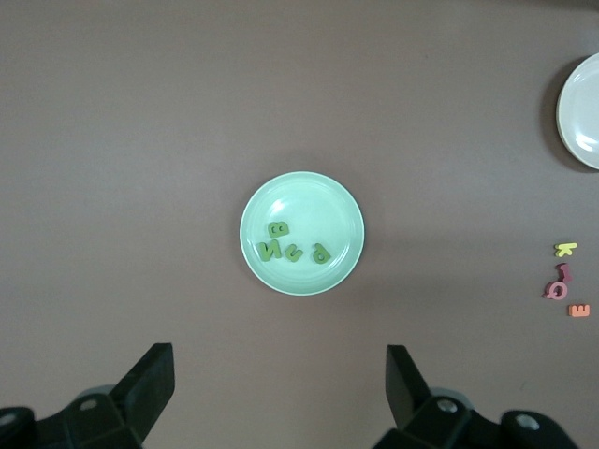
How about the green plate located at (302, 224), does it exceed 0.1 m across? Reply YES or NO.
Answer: YES
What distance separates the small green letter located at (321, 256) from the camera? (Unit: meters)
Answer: 0.605 m from the camera.
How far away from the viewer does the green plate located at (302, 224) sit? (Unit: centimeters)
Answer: It's about 60.5 cm away.
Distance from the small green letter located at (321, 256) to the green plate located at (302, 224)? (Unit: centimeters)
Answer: That's roughly 6.3 cm.
